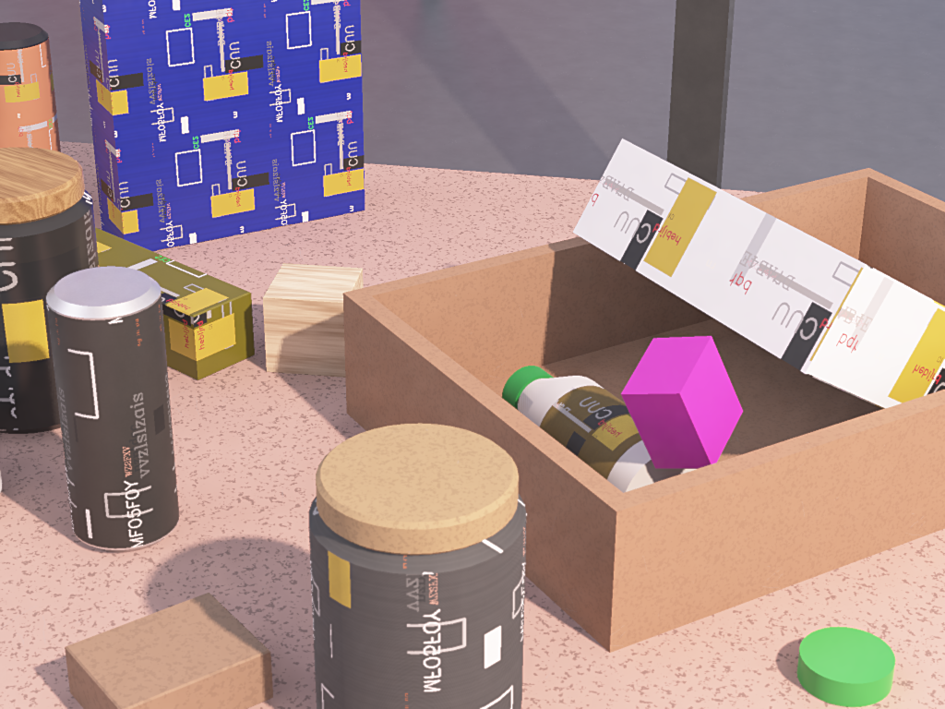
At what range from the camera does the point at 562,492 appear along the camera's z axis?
80.2 centimetres

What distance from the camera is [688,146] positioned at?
253.9 cm

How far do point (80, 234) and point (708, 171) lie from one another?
5.615 feet

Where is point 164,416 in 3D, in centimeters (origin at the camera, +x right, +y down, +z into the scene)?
(-14.8, 3.0, 85.1)

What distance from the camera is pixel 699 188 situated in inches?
36.66

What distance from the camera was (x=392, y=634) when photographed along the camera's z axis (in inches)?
27.19

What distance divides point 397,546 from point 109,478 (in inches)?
8.78

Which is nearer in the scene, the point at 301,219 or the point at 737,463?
the point at 737,463

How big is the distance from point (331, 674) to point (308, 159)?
0.57m

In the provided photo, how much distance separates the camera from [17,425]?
3.162ft

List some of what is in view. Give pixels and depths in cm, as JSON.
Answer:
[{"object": "block", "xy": [682, 402], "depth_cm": 80.6}]

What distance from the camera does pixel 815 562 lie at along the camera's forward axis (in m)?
0.85

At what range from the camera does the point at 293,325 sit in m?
1.02

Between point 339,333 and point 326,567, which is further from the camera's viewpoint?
point 339,333

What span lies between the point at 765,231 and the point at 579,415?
0.433 feet

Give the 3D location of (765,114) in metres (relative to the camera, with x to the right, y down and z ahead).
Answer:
(0.598, -0.489, 3.600)

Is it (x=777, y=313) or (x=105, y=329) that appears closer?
(x=105, y=329)

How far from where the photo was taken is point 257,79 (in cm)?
118.2
